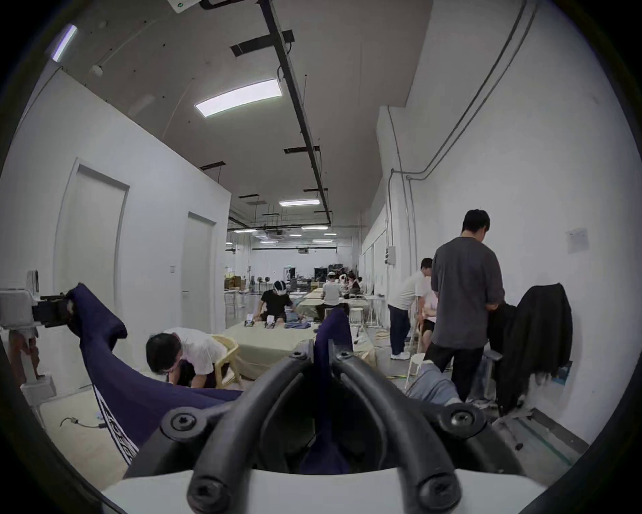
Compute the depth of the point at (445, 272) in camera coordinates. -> 3.3 ft
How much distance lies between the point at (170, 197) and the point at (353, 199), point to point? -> 24.0 ft
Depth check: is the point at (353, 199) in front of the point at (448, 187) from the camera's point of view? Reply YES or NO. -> NO
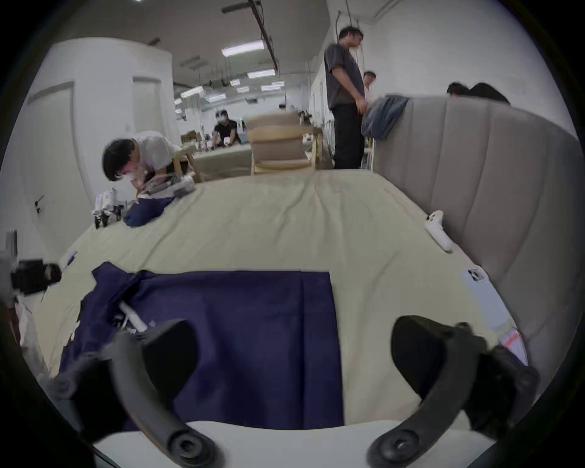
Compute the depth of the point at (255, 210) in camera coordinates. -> 1.7 ft
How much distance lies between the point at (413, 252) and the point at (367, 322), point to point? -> 0.7 ft
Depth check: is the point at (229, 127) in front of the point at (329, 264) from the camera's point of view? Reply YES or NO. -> NO
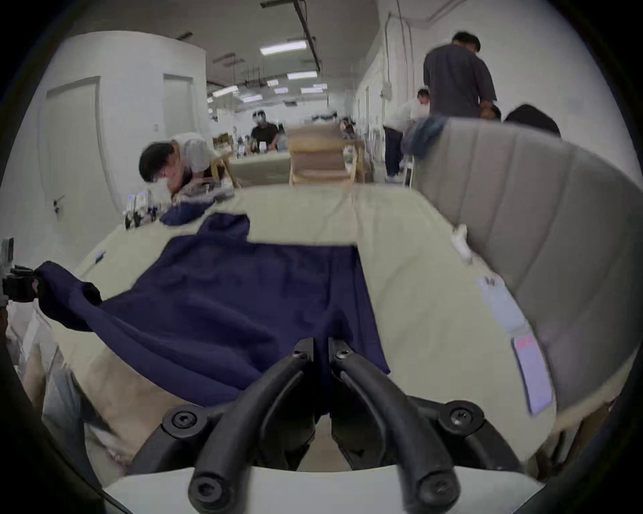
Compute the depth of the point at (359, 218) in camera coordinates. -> 2.0 ft
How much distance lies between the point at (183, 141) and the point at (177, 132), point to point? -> 7.5 ft
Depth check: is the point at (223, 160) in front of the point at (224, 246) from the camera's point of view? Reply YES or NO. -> NO
